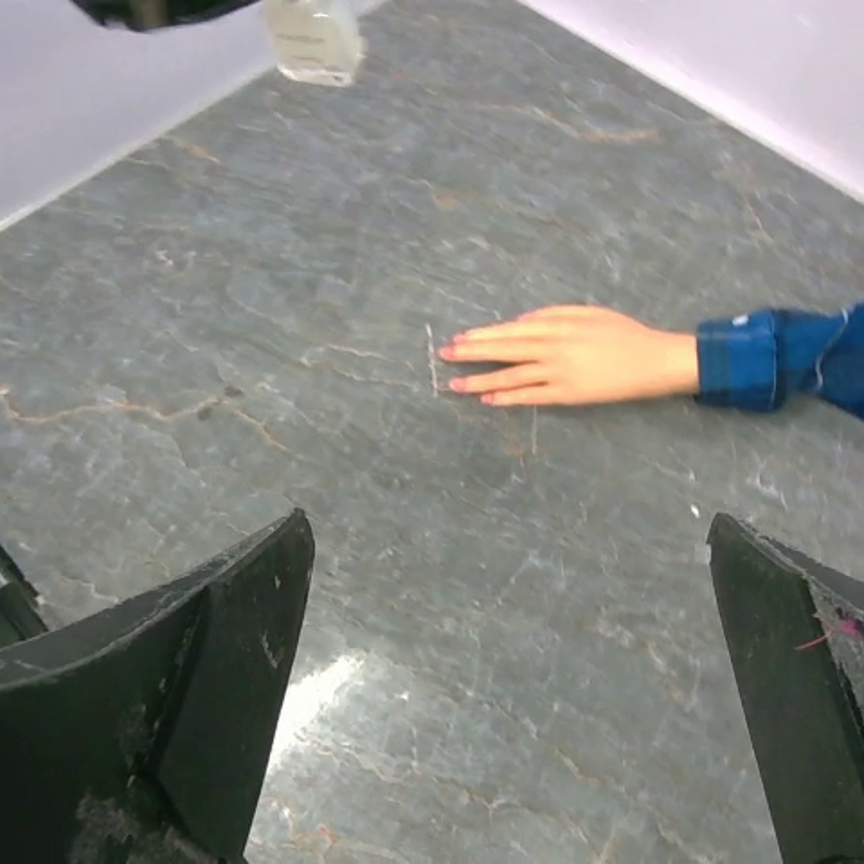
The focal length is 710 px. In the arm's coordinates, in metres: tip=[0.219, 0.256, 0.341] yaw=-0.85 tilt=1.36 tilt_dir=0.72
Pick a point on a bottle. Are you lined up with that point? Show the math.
Bottle: at (319, 49)
Spot straight below the gripper: (513, 719)
Gap right in the image ≈ -0.078 m
Gap up in the image ≈ 0.223 m
Image right, in the arm's axes = (cos(yaw), sin(yaw)) = (cos(-0.85), sin(-0.85)) = (0.660, -0.751)
Image up, in the arm's axes = (-sin(yaw), cos(yaw)) = (0.751, 0.660)
Move = gap right × image right + gap up × image up = -0.078 × (0.660, -0.751) + 0.223 × (0.751, 0.660) = (0.116, 0.206) m
New position = tip + move = (0.219, 0.256) + (0.116, 0.206) = (0.335, 0.462) m
Distance to move = √(0.116² + 0.206²) = 0.236 m
Lined up (within 0.02 m)? 0.236 ≥ 0.02, so no
